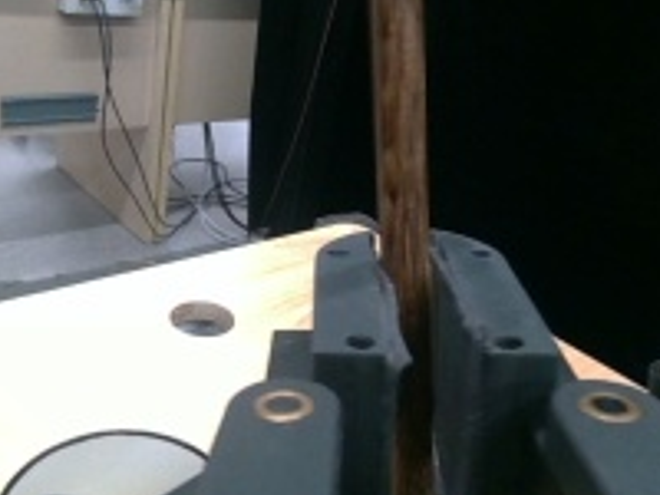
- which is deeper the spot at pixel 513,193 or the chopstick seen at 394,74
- The spot at pixel 513,193
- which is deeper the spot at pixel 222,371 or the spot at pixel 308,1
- The spot at pixel 308,1
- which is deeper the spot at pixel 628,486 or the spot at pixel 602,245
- The spot at pixel 602,245
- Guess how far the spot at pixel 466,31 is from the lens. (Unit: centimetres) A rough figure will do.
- Roughly 150 centimeters
